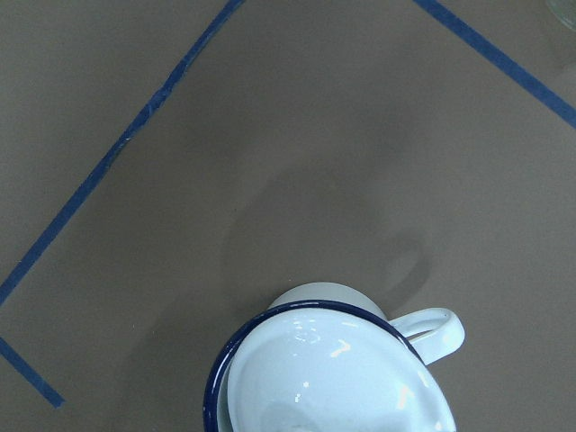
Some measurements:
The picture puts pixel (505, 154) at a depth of 27.9 centimetres.
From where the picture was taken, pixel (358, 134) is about 29.1 centimetres away.
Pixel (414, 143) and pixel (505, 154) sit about 6.0 centimetres from each other.
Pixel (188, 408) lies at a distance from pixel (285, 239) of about 14.4 centimetres.
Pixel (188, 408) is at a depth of 30.7 centimetres.
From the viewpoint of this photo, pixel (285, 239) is 29.7 centimetres away.
